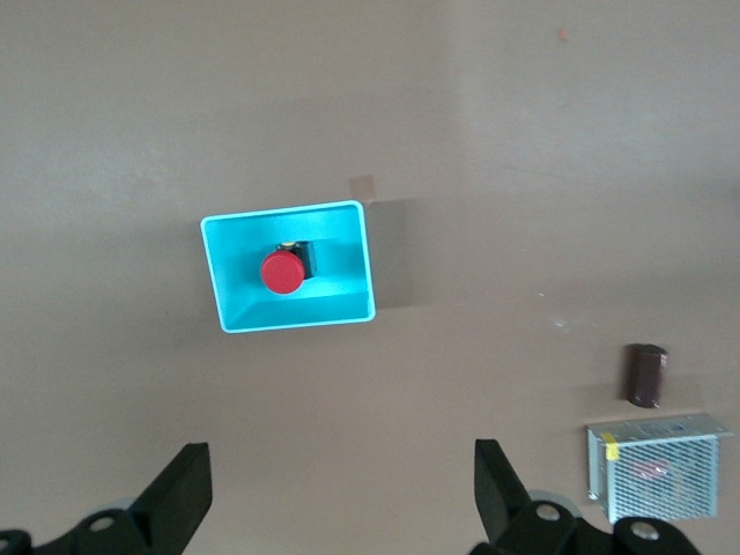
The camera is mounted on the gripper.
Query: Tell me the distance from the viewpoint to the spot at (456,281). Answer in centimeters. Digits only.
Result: 46.6
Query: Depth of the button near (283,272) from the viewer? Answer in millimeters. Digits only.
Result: 392
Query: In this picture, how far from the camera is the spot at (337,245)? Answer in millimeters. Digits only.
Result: 464
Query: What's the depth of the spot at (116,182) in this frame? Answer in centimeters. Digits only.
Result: 46.1
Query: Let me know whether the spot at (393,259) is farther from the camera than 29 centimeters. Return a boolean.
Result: true
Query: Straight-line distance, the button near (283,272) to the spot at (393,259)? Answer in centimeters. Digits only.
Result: 12.4
